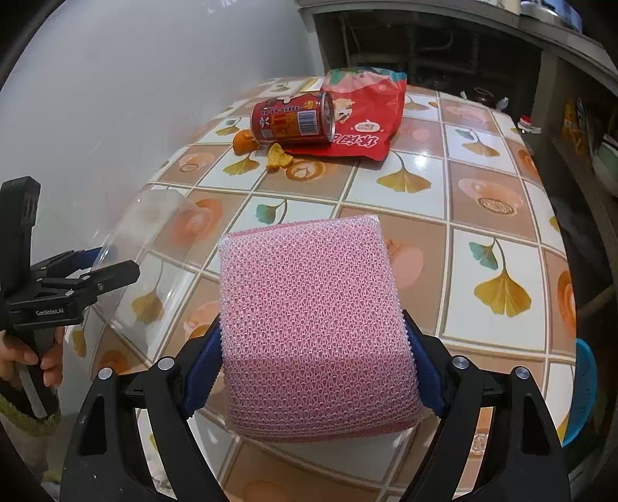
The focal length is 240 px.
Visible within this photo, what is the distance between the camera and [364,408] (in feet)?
0.237

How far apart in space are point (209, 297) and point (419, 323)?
0.157 meters

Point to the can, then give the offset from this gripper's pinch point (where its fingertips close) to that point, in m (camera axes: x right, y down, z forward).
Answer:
(292, 120), offset (-0.027, -0.180, 0.097)

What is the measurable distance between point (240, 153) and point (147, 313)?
0.753 feet

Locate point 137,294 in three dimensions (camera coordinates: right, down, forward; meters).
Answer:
(-0.183, 0.042, 0.190)

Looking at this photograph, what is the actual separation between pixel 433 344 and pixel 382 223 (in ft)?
0.399

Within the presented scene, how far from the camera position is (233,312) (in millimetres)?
92

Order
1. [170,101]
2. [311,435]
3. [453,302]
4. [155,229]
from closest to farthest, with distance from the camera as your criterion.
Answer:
1. [311,435]
2. [453,302]
3. [155,229]
4. [170,101]

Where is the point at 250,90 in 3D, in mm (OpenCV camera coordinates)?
(-164, -409, 479)

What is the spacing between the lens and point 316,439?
7.2 cm

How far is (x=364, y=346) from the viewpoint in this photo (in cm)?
8.2

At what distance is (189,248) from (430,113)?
364mm

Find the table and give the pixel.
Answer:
(483, 201)

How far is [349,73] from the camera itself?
0.286 meters

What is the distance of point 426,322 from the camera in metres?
0.135

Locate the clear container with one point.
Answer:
(155, 263)

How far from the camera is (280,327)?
3.50 inches

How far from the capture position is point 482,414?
3.59 inches

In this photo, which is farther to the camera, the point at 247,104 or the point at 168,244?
the point at 247,104

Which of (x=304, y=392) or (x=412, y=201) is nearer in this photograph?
(x=304, y=392)
